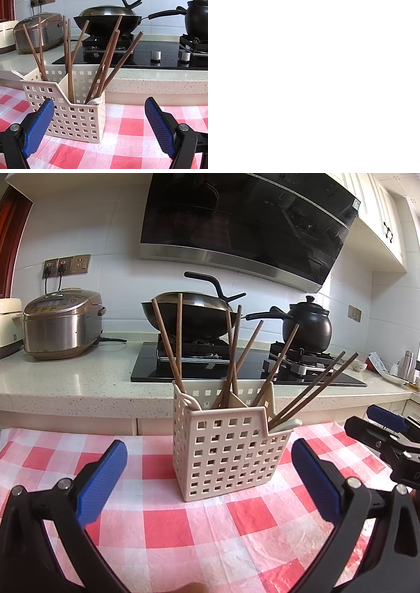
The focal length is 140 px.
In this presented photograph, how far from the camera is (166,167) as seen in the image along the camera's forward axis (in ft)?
0.650

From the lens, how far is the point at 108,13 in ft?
1.484

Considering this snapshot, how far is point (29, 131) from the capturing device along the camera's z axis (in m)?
0.070

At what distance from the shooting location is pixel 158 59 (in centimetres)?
39.5

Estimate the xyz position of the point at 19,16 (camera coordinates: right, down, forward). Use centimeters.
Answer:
(-76.8, -58.7, 94.5)

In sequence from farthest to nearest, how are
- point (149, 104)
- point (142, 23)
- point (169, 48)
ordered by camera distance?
1. point (142, 23)
2. point (169, 48)
3. point (149, 104)

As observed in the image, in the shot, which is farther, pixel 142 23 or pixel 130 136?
pixel 142 23

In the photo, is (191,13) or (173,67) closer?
(173,67)

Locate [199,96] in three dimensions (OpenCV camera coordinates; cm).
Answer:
(27.3, 4.4, 31.9)

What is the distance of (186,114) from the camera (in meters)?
0.316

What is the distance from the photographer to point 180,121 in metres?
0.301

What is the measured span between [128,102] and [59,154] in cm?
23.0

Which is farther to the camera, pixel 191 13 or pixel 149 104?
pixel 191 13

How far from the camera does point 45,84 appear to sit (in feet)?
0.701

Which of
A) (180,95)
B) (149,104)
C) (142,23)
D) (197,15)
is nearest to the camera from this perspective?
(149,104)

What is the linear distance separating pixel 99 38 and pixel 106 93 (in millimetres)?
277

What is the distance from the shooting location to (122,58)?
18.2 cm

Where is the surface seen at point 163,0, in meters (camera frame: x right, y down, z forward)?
(0.386, -0.515, 0.682)

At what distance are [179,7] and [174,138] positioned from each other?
2.414 feet

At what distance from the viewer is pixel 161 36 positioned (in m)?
0.774

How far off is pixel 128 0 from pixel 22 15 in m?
0.920

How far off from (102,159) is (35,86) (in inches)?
7.26

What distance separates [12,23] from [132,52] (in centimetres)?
86.1
